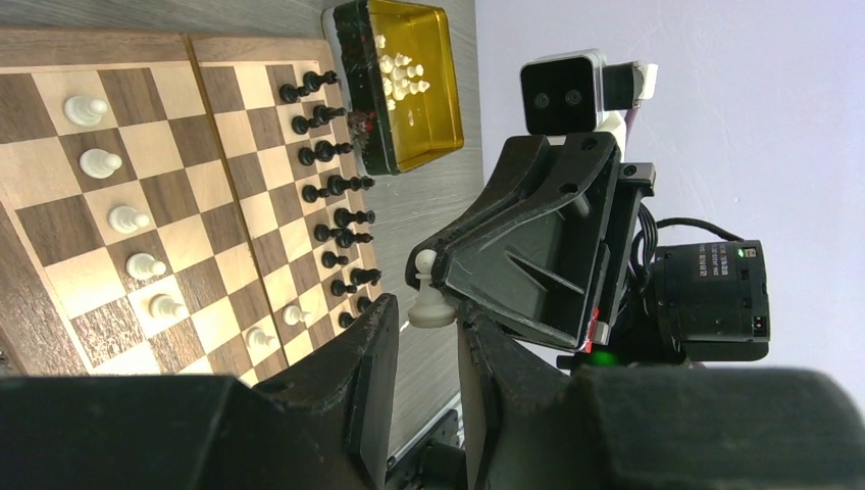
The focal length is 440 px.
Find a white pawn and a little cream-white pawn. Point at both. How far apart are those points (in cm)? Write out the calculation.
White pawn: pixel (85, 109), depth ≈ 22.4 cm
Little cream-white pawn: pixel (166, 308), depth ≈ 26.6 cm
Gap across the image ≈ 10.9 cm
Depth gap = 26.6 − 22.4 = 4.2 cm
Straight-line distance = √(gap across the image² + depth gap²) = √(10.9² + 4.2²) = 11.7 cm
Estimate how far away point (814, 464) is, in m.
0.03
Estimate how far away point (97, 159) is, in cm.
23.5
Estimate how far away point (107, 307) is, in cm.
24.7
